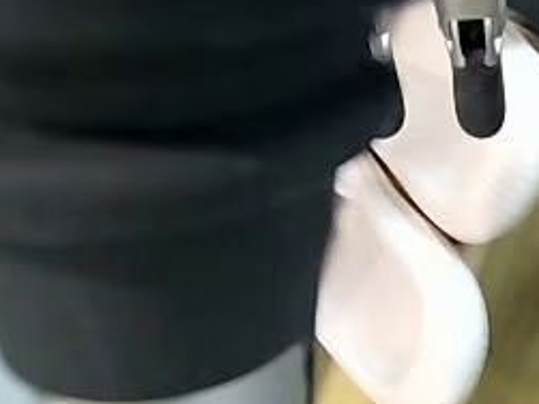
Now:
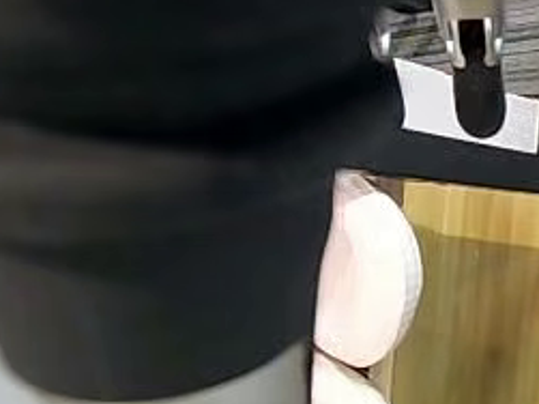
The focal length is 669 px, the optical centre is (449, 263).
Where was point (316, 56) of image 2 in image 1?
on the gripper
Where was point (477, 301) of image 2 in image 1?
out of view
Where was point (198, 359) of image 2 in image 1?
on the gripper
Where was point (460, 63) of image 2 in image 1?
on the gripper
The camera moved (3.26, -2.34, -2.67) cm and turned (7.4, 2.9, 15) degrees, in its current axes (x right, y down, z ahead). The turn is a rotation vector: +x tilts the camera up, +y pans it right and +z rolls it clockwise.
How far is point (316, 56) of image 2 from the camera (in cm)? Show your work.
In image 1: it moves with the camera, so can't triangulate
Estimated depth ≈ 5.1 cm
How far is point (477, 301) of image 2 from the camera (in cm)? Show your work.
In image 1: out of view, so can't triangulate
Estimated depth ≈ 52.2 cm
